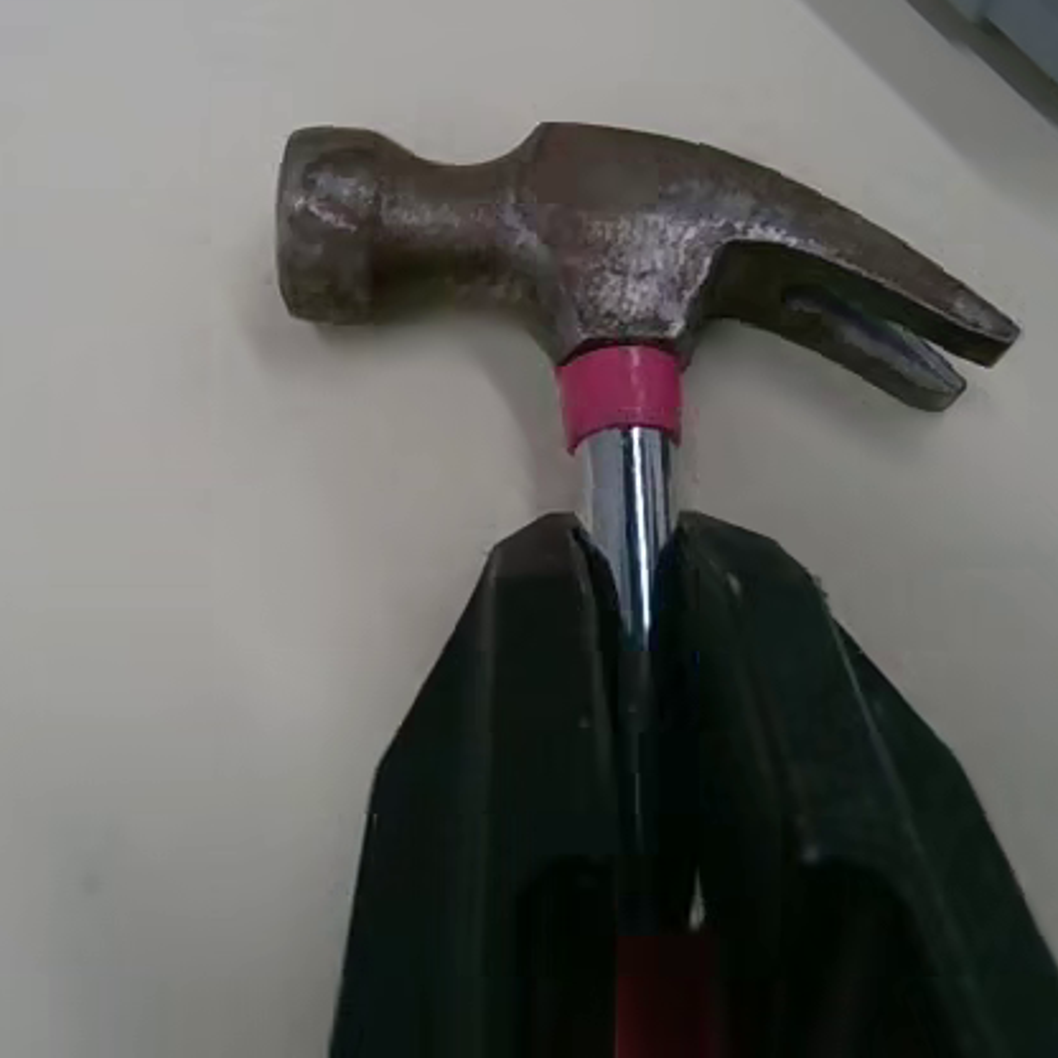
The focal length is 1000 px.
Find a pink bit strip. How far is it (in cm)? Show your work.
Location: (619, 385)
Opposite edges: (563, 402), (679, 388)
Apparent size = sqrt((679 - 563)^2 + (402 - 388)^2) = 117 px
Real size ≈ 1.2 cm
Distance = focal length * real size / apparent size = 1000 * 1.2 / 117 = 10.3 cm
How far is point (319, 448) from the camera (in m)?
0.10
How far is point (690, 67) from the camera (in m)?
0.12
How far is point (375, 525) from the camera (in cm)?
10.3
